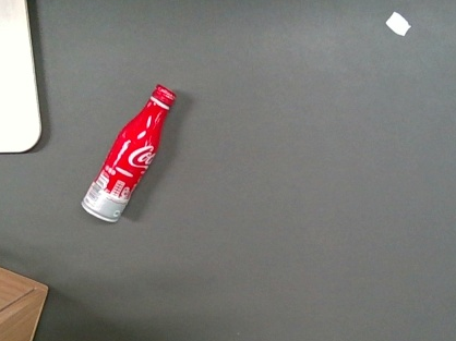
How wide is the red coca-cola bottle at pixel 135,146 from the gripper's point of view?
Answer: I'd say 2.1 inches.
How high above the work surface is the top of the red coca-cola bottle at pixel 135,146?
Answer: Its top is 2.1 inches up.
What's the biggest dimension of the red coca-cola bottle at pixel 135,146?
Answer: 7.4 inches end to end.
